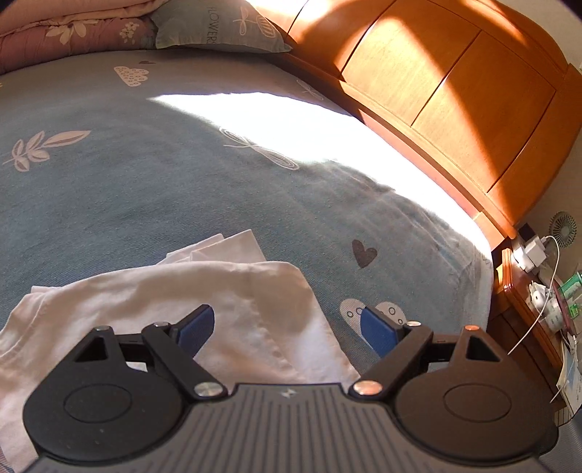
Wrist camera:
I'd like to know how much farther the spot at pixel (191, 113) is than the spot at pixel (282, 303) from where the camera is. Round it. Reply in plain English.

I'd say 7 inches.

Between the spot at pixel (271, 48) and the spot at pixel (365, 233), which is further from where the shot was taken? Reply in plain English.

Looks like the spot at pixel (271, 48).

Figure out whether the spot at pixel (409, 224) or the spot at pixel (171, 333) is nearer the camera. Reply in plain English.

The spot at pixel (171, 333), I think.

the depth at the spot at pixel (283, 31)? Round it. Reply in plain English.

The depth is 28 inches.

